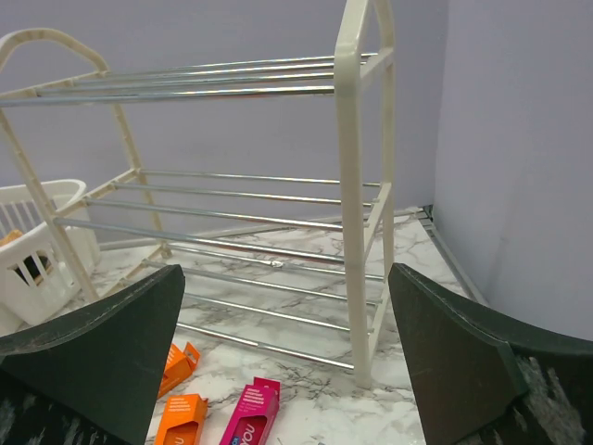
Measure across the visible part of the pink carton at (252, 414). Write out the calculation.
True size ≈ 4.6 cm
Edges: (235, 407), (273, 423)
Size in pixels = sqrt((273 - 235)^2 + (423 - 407)^2) = 41 px
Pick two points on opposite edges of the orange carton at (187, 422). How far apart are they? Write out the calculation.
True size ≈ 4.5 cm
Edges: (162, 416), (202, 426)
Size in pixels = sqrt((202 - 162)^2 + (426 - 416)^2) = 41 px
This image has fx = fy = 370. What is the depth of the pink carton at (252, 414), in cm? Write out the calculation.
Depth = focal length * true size / size in pixels = 370 * 4.6 / 41 = 41.5 cm
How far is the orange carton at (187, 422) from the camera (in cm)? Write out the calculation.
Depth = focal length * true size / size in pixels = 370 * 4.5 / 41 = 40.6 cm
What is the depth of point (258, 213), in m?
0.819
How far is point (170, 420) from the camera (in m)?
0.400
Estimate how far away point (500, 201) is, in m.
0.545
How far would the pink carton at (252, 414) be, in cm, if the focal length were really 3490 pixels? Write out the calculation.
Depth = focal length * true size / size in pixels = 3490 * 4.6 / 41 = 391.6 cm
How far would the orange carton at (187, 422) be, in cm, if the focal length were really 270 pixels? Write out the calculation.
Depth = focal length * true size / size in pixels = 270 * 4.5 / 41 = 29.6 cm
